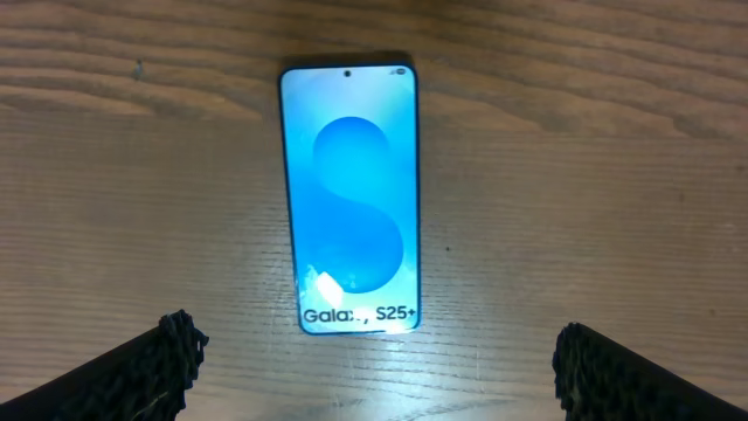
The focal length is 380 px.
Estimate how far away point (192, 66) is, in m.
0.207
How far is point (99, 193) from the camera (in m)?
0.220
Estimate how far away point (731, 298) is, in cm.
24.9
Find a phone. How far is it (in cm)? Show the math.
Pixel: (348, 98)
Opposite edges: (347, 56), (353, 332)
Span in pixels = sqrt((353 - 347)**2 + (332 - 56)**2) = 276 px
Actual span ~ 16.2 cm
Distance = focal length * actual span / span in pixels = 380 * 16.2 / 276 = 22.3 cm
